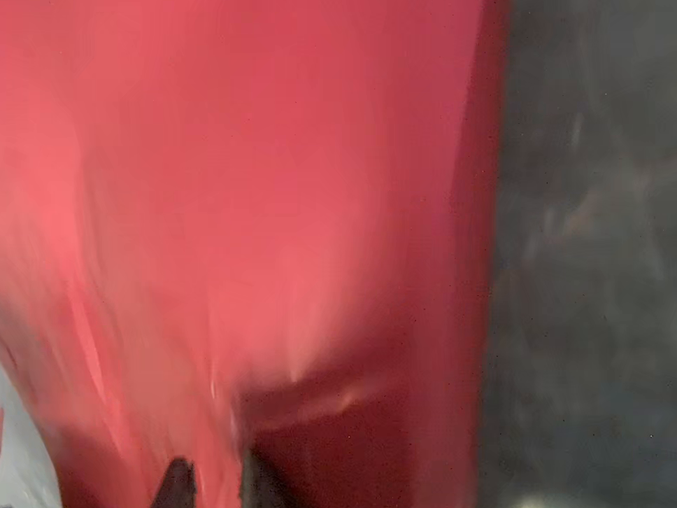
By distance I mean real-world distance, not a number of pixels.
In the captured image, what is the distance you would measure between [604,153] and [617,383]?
35mm

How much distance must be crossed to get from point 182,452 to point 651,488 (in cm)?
11.2

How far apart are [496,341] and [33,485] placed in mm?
315

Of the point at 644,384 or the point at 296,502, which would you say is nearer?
the point at 644,384

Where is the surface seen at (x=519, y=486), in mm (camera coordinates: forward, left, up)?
(104, -32, -40)

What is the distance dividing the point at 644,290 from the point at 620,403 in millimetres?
18

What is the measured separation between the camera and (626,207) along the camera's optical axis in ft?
0.284

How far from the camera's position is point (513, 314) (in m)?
0.098

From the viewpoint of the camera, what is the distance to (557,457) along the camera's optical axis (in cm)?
9.9

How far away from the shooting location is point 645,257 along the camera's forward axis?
0.285 feet

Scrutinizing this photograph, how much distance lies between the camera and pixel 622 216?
8.7 centimetres

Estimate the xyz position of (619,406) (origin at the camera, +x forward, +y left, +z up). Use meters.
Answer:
(0.093, -0.043, -0.022)

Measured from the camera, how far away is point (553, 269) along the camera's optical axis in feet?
0.307

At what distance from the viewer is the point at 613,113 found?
3.33 inches

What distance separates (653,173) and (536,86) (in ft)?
0.067

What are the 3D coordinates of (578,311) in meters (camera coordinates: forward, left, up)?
(0.093, -0.038, -0.008)

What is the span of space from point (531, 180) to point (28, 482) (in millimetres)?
342

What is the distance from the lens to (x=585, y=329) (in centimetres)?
9.3

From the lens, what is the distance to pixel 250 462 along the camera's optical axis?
0.090 m
